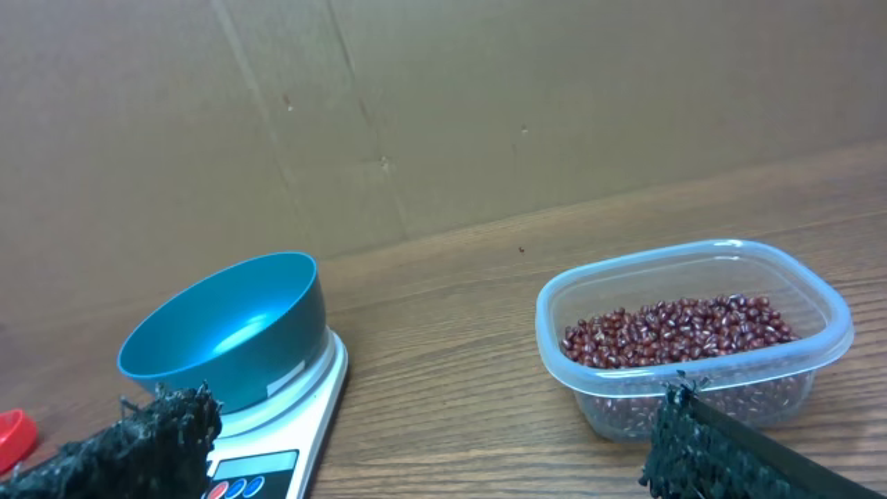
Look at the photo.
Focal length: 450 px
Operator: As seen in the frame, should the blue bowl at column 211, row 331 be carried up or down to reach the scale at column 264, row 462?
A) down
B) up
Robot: A
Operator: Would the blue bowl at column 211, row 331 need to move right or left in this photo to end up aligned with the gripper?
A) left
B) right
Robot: B
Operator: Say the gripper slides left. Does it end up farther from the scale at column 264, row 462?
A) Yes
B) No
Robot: B
